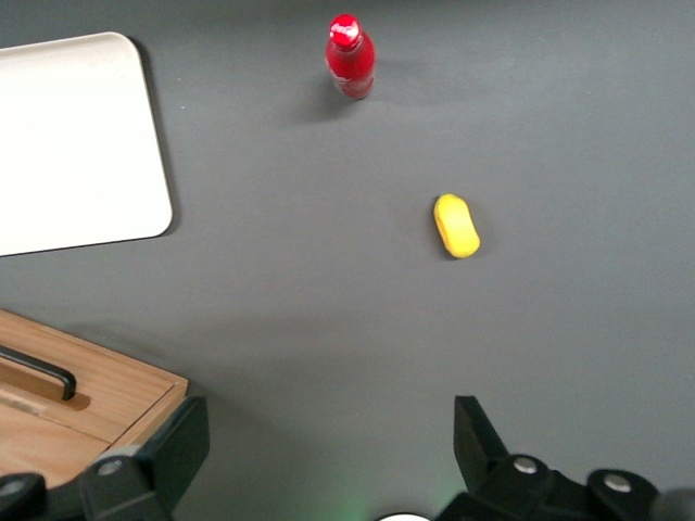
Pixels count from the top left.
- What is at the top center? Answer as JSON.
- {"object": "red bottle"}
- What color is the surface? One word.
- Gray
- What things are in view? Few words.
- Red bottle, yellow object, white panel, wooden drawer, gripper
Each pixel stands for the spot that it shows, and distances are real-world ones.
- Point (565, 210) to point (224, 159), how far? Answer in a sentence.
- The real-world distance between point (565, 210) and point (224, 159) is approximately 46 cm.
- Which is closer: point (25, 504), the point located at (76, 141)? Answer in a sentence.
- Comparing how far point (25, 504) and the point located at (76, 141) are from the camera, the nearer is point (25, 504).
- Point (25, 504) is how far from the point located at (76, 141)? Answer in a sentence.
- Taking depth into account, the point located at (76, 141) and point (25, 504) are 60 cm apart.
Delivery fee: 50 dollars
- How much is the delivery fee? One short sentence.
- The delivery fee is 50 dollars.
